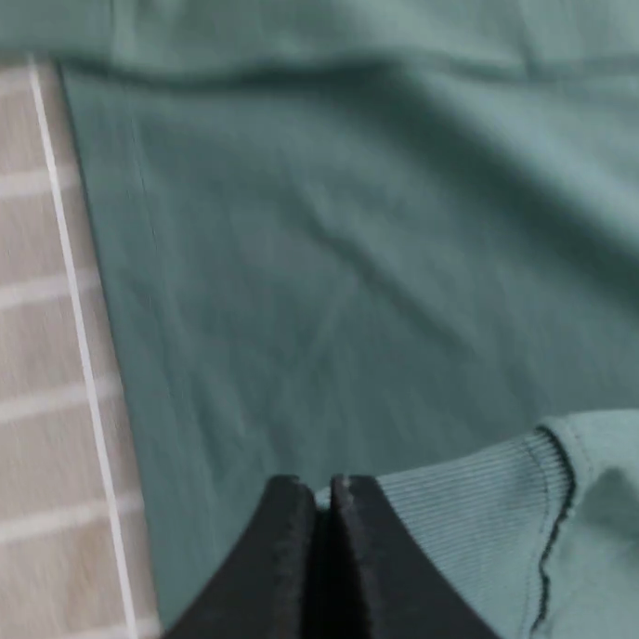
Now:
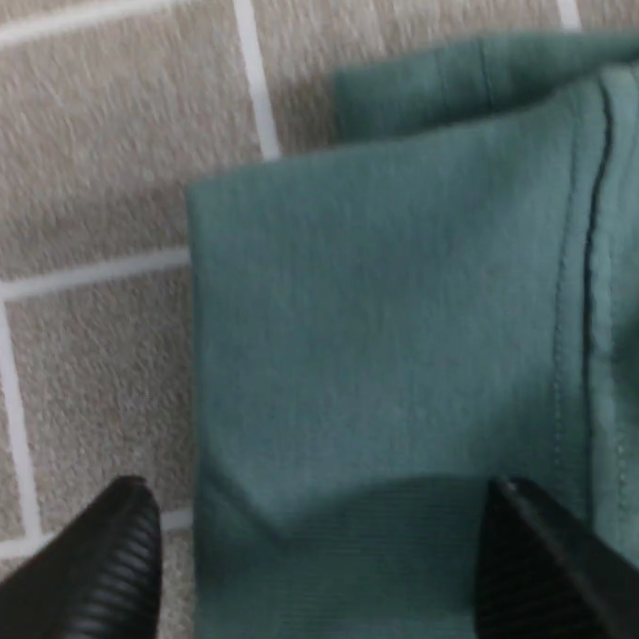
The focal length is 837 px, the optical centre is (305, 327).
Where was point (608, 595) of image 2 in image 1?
on the gripper
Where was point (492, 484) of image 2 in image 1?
on the gripper
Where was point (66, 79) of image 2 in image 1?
out of view
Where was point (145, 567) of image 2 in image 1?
on the gripper
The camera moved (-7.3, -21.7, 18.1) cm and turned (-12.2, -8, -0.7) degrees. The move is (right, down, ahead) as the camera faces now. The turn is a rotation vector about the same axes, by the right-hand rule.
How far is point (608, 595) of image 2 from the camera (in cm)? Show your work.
In image 1: it moves with the camera, so can't triangulate
Estimated depth ~ 8.3 cm
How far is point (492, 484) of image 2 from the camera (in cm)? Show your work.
In image 1: it moves with the camera, so can't triangulate
Estimated depth ~ 11.4 cm
